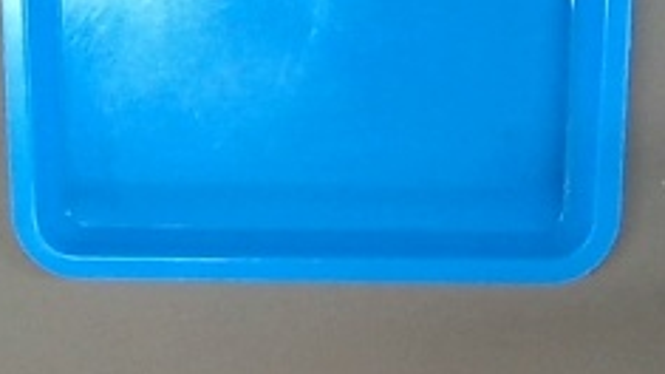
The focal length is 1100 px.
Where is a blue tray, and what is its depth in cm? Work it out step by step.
Location: (321, 9)
Opposite edges: (4, 29), (629, 29)
Size in pixels = 629 - 4 = 625 px
Real size ~ 33.7 cm
Depth = focal length * real size / size in pixels = 1100 * 33.7 / 625 = 59.3 cm
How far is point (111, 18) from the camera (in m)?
0.614
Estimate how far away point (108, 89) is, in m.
0.621
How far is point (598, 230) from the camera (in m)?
0.600
